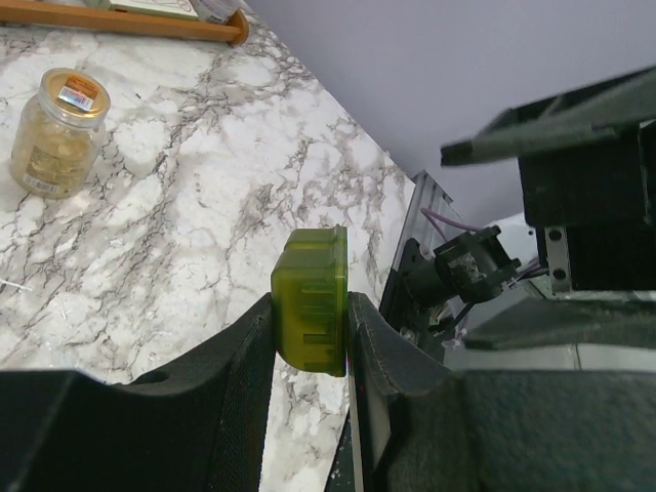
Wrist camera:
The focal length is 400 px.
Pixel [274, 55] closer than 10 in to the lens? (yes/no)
no

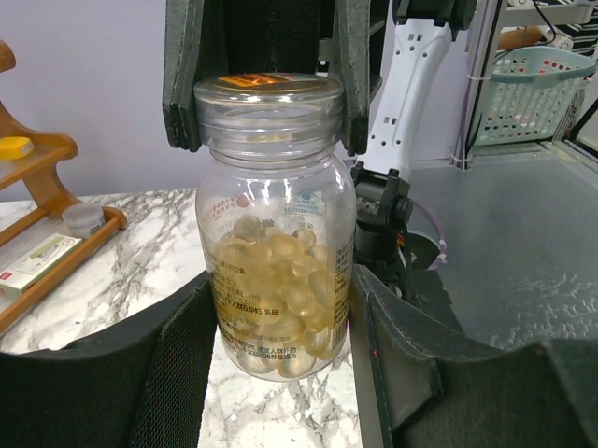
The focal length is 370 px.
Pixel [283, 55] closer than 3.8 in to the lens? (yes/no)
no

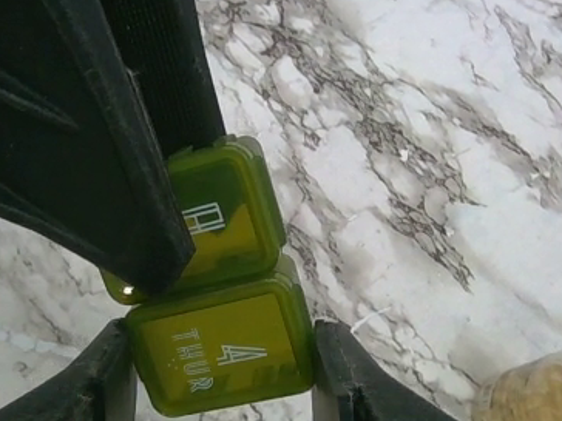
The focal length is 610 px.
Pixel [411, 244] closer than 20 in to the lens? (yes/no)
yes

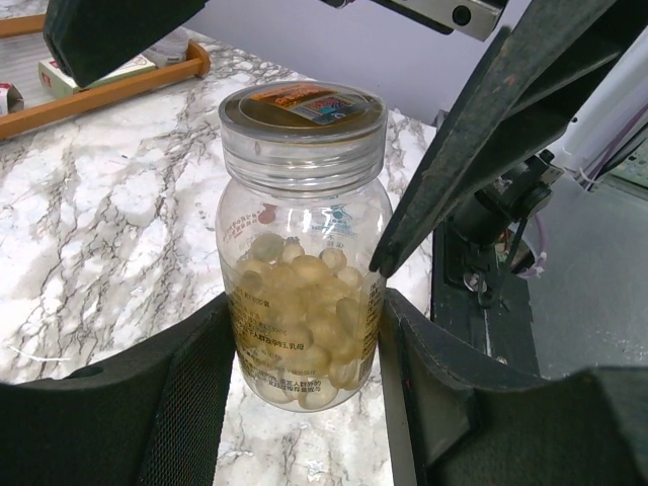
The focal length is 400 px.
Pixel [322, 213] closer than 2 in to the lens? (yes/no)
no

